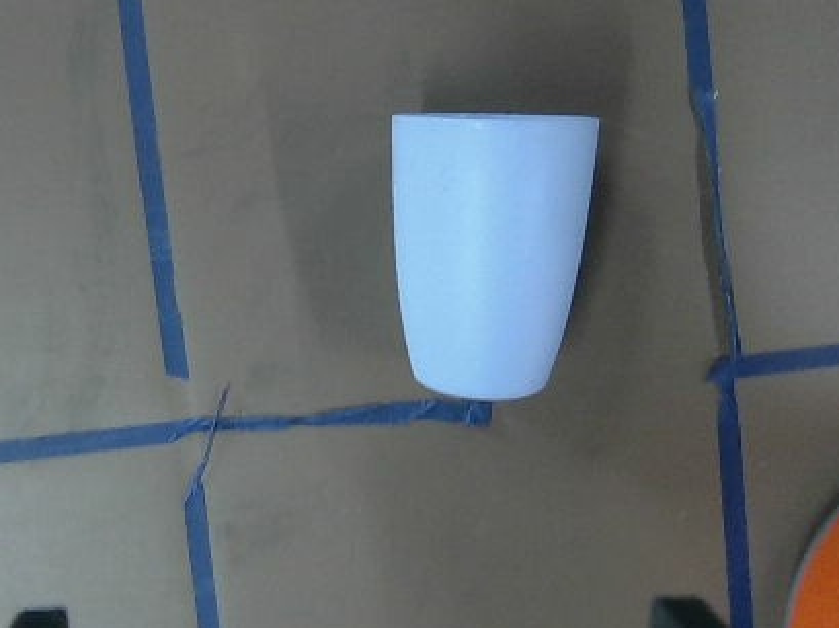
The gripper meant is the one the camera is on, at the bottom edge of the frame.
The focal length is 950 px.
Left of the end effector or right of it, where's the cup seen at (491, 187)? Right for the cup seen at (491, 187).
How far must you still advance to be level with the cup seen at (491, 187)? It's 19.0 cm.
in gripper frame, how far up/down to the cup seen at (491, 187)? It's 7.2 cm up.
